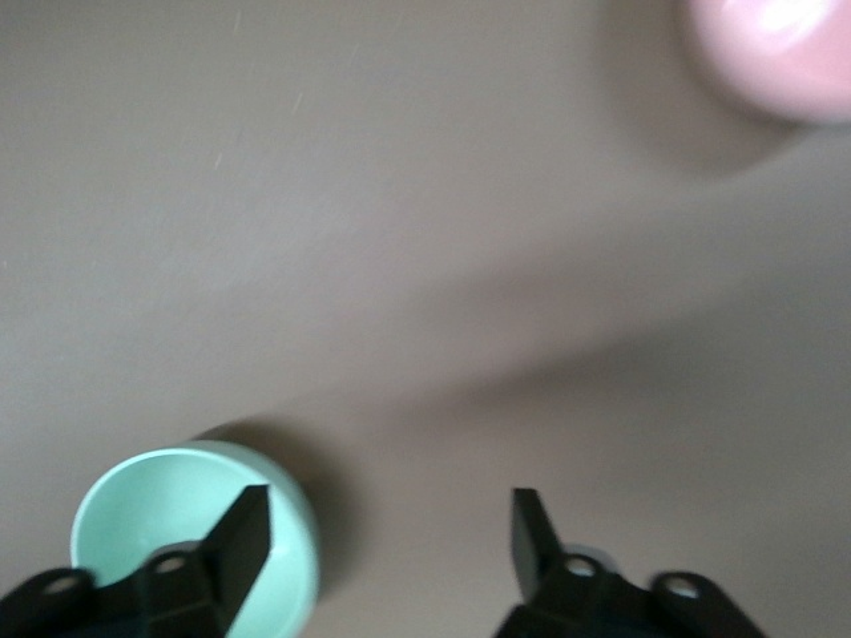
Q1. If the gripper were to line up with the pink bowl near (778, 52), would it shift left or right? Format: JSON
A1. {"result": "right"}

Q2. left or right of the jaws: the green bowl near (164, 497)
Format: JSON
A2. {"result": "left"}

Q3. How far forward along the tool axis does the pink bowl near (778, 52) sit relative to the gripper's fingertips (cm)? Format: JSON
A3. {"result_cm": 10.5}

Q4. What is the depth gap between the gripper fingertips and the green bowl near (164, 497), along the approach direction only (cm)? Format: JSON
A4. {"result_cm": 14.5}

